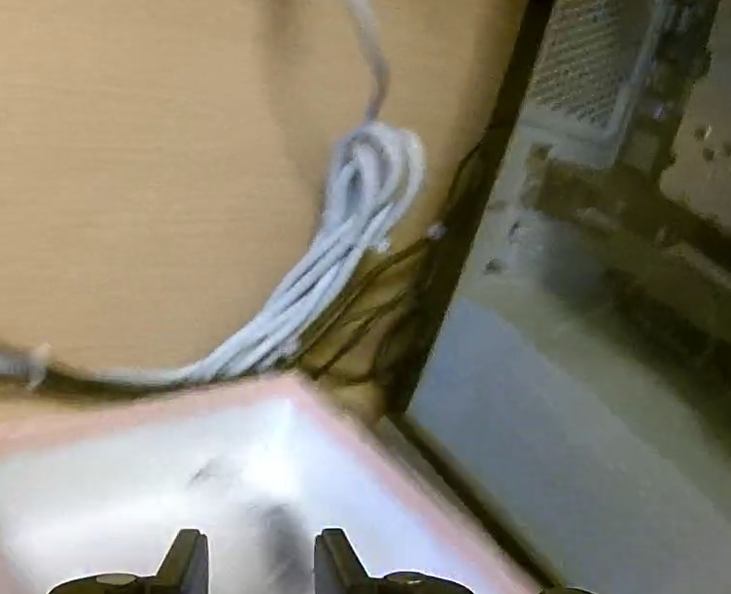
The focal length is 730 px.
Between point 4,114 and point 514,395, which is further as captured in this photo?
point 514,395

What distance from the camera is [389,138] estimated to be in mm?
379

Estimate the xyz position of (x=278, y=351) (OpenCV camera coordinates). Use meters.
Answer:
(-0.053, 0.033, 0.449)

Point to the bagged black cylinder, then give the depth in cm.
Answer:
[281,555], 33.4 cm

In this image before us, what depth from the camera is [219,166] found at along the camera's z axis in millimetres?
382

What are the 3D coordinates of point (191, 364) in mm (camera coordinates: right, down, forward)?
(-104, 40, 437)

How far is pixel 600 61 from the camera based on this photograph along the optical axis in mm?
340

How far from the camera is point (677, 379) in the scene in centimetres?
31.4

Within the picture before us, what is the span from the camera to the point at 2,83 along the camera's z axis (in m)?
0.30

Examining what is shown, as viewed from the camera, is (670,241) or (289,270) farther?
(289,270)

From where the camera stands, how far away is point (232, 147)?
1.248 ft

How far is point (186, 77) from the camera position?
34.5 centimetres

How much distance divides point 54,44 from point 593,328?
28.5 centimetres

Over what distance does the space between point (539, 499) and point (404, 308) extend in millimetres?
152

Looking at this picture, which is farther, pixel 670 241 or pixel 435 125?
pixel 435 125

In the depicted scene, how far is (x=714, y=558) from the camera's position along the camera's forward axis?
0.29 m

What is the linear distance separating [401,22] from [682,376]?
0.764 ft

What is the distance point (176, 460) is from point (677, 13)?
0.32 meters
